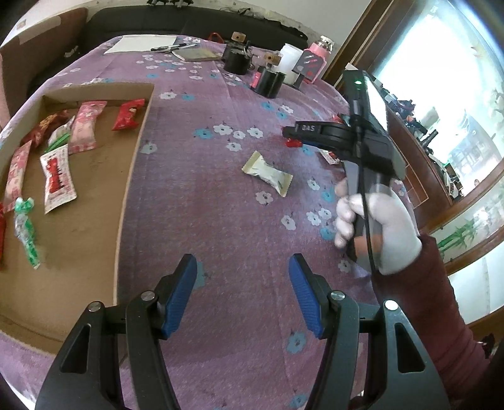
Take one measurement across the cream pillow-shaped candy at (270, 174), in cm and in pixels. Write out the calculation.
Actual size ≈ 6.0 cm
Opposite edges: (248, 160), (289, 187)
Apparent size = √((289 - 248)² + (187 - 160)²) = 49 px
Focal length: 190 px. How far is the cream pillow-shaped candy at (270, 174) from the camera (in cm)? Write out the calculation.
Distance from the camera = focal length × actual size / apparent size = 190 × 6.0 / 49 = 23.3 cm
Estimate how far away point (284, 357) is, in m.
0.129
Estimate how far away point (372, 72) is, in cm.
98.6
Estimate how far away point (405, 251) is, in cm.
14.3
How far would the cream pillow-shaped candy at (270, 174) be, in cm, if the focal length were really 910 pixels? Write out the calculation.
Distance from the camera = focal length × actual size / apparent size = 910 × 6.0 / 49 = 111.4 cm
